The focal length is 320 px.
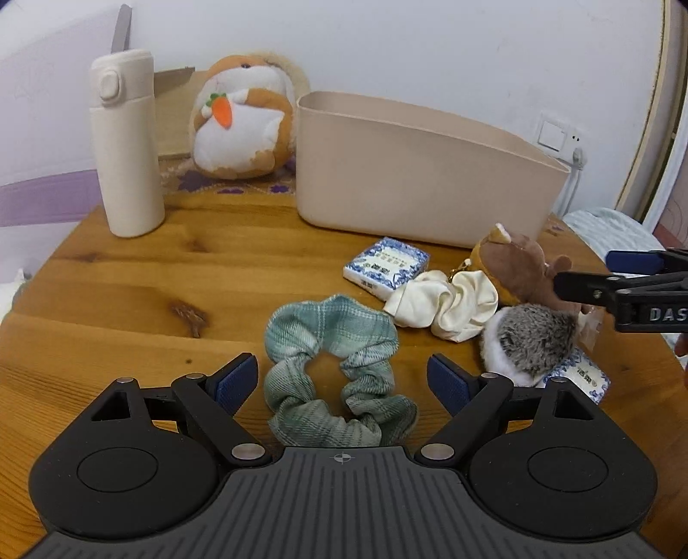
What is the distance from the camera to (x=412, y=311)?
0.655 feet

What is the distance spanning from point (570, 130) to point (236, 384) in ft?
2.546

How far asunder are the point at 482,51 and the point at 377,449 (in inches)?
24.70

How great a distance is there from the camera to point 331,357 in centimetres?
19.9

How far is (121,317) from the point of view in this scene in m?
0.194

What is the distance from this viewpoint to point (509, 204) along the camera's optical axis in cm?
28.2

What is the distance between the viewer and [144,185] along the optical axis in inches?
9.90

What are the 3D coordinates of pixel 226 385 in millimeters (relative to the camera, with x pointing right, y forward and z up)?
(-42, 106, -38)

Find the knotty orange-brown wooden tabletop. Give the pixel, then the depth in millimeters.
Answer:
[142, 274], 232 millimeters

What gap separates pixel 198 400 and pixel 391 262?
0.656 feet

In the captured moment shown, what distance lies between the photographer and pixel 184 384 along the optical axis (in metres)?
0.089

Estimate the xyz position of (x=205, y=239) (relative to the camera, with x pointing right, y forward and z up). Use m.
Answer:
(-0.131, 0.282, 0.039)

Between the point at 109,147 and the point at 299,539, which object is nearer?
the point at 299,539

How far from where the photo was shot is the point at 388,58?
0.439 m

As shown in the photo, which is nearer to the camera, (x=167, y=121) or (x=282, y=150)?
(x=282, y=150)

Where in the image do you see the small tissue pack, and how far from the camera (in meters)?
[387, 266], 0.252 meters

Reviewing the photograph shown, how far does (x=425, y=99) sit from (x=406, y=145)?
33.3cm

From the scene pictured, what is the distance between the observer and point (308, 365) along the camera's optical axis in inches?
7.55

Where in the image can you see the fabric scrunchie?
(336, 370)
